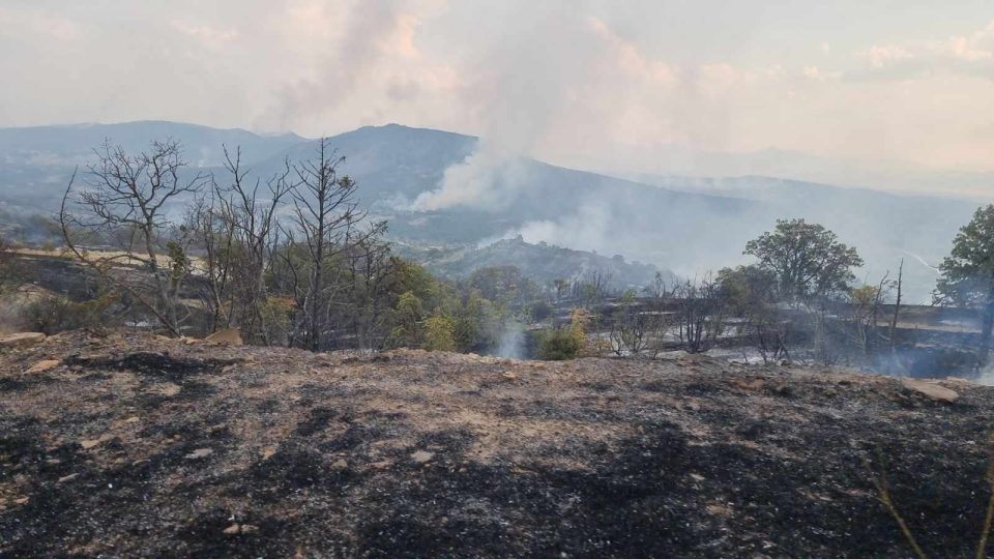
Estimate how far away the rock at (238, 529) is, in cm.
438.3
